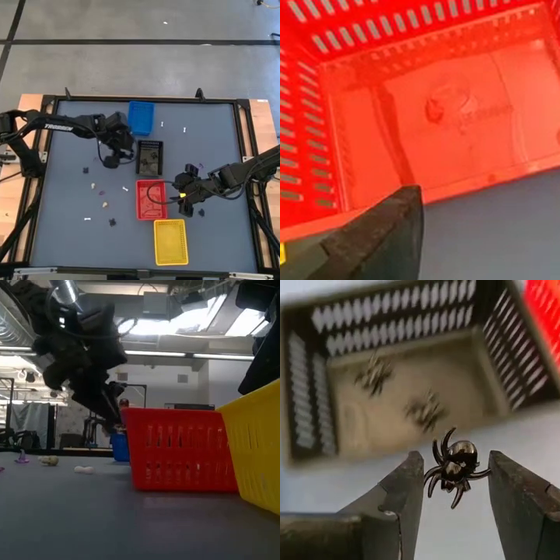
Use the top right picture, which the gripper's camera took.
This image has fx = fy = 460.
which nearer the spot at pixel <296, 270> vs the red tray @ <441, 77> = spot at pixel <296, 270>
depth reading for the spot at pixel <394, 69> (centimetres) = 23.7
distance camera to the spot at pixel <354, 234> (centimetres) = 8.0
3D distance between the spot at pixel <354, 234> and the spot at pixel <384, 255> (centimetres) = 0.7
point-to-point distance the spot at pixel <296, 270>–the red tray @ <441, 77> (centimetres) = 17.1
distance to the spot at pixel <522, 14> minus distance to the spot at pixel <384, 255> (centimetres) = 15.4
measured depth of the spot at pixel <513, 202> (centimetres) = 20.4
